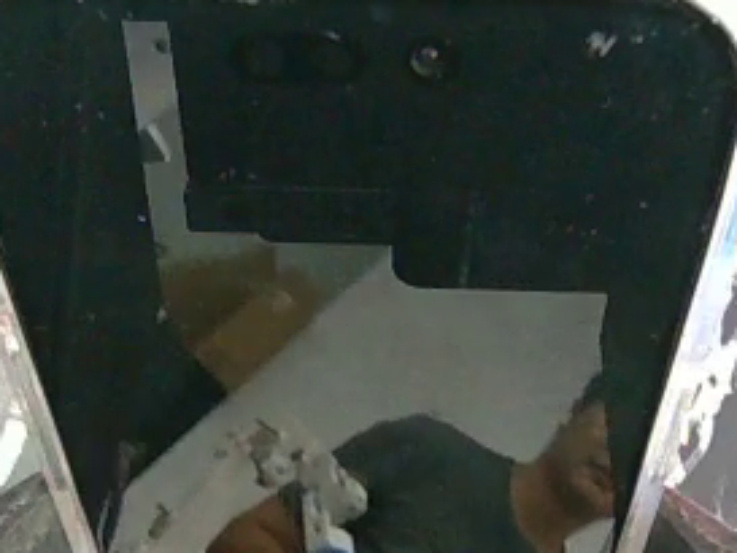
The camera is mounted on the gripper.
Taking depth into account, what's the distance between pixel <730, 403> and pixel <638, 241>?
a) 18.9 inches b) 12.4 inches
a
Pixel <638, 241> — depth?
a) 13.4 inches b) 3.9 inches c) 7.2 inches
b
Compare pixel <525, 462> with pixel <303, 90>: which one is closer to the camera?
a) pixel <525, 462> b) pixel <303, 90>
b
